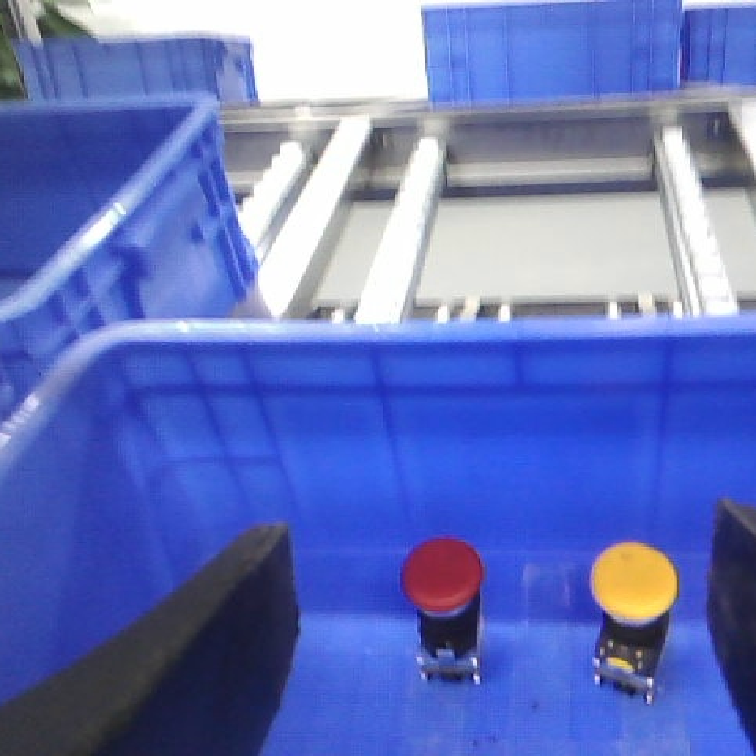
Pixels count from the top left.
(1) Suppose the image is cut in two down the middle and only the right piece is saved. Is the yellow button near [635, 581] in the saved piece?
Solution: yes
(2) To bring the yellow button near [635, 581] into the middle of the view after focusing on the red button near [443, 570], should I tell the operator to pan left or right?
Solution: right
